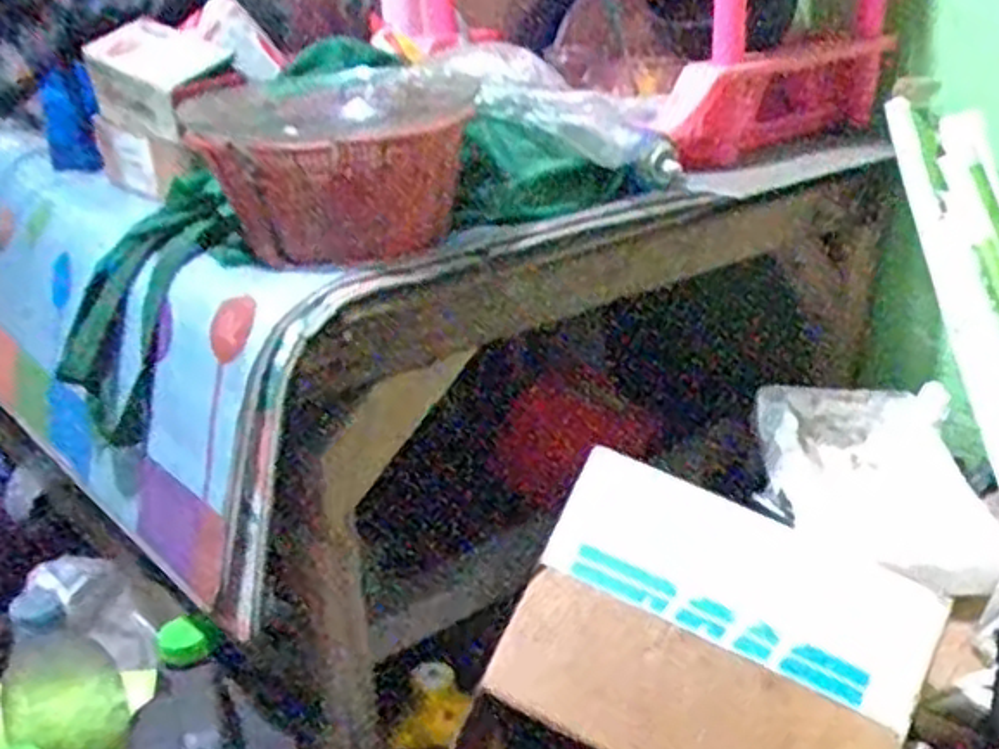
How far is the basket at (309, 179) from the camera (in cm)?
74.4
